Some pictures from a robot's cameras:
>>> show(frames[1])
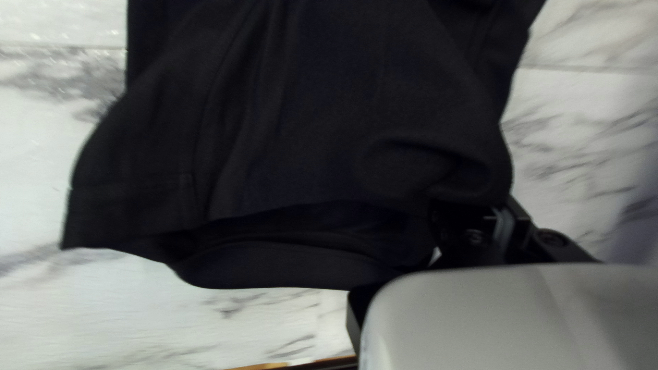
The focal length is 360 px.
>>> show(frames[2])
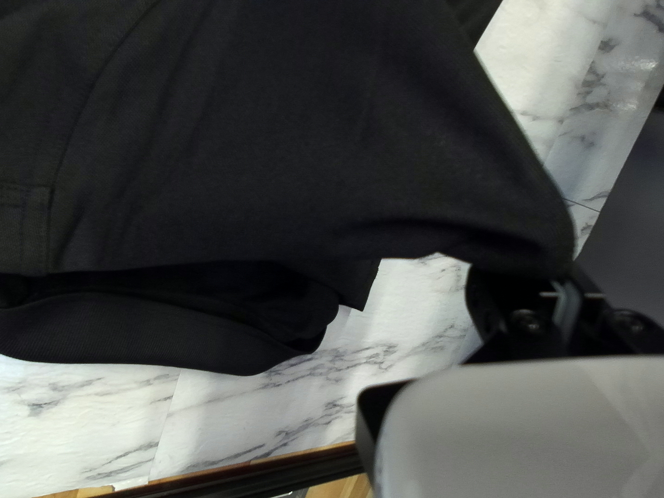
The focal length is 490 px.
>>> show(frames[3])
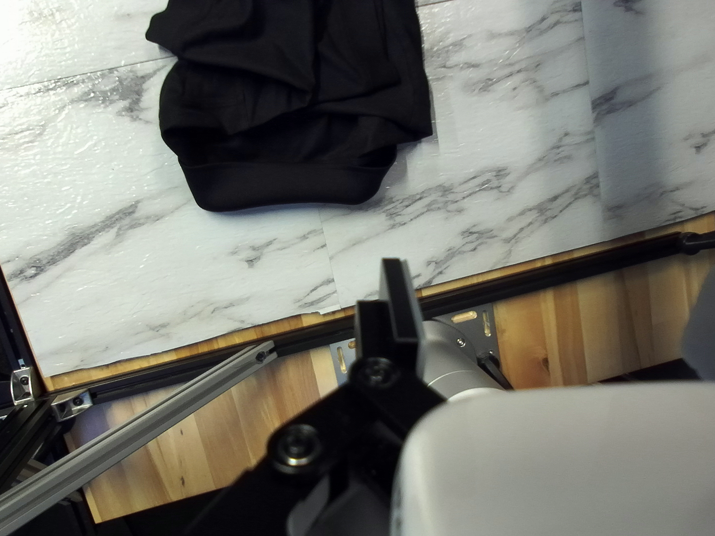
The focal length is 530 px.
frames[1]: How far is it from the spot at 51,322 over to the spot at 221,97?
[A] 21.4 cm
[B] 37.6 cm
[A] 21.4 cm
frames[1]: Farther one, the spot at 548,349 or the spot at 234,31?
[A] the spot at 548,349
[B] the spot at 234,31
[B] the spot at 234,31
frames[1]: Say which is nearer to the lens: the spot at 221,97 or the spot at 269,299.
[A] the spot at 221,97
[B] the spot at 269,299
[A] the spot at 221,97
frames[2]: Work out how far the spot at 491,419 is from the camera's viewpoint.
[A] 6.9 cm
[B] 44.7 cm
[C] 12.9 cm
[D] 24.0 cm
[A] 6.9 cm
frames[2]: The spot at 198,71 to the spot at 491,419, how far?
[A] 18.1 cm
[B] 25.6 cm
[A] 18.1 cm
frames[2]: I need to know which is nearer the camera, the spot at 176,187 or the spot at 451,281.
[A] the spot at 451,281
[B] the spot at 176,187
[B] the spot at 176,187
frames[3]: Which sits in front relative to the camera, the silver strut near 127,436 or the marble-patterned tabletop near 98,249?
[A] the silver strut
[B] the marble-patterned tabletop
[A] the silver strut
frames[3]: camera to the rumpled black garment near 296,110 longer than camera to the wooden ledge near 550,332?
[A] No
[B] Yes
[A] No
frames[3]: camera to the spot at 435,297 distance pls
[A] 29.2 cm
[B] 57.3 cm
[B] 57.3 cm
